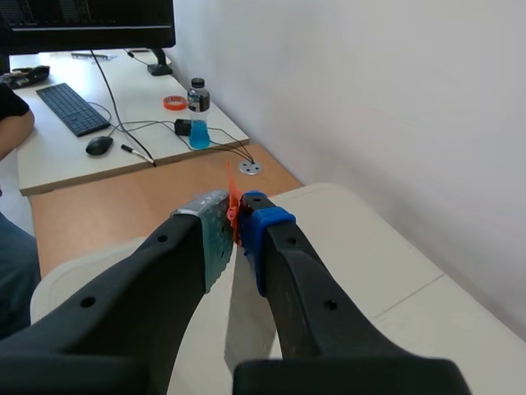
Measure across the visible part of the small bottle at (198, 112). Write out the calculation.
Physical span ≈ 22.4 cm
Edges: (198, 78), (198, 148)
Span in pixels = 148 - 78 = 70 px
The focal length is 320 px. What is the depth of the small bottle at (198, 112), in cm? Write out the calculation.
Depth = focal length × physical span / span in pixels = 320 × 22.4 / 70 = 102.4 cm
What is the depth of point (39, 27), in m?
1.057
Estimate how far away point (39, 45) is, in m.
1.084
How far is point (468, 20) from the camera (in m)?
0.494
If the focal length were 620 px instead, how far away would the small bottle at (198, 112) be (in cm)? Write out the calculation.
Depth = focal length × physical span / span in pixels = 620 × 22.4 / 70 = 198.4 cm
